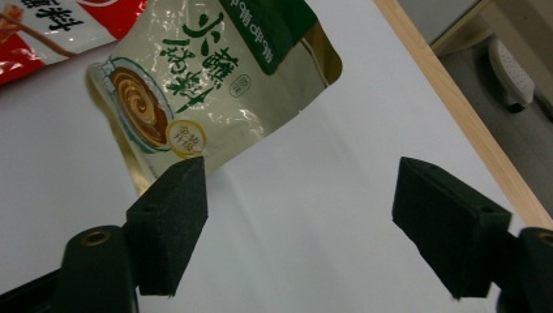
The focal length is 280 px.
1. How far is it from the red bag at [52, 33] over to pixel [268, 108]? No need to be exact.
8 inches
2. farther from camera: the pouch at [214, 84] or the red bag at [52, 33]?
The red bag
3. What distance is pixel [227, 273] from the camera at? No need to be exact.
8 inches
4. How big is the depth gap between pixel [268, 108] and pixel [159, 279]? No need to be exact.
4 inches
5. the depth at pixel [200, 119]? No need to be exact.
7 inches
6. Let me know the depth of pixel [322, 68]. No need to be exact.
6 inches
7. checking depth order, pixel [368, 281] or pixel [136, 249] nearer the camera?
Pixel [136, 249]
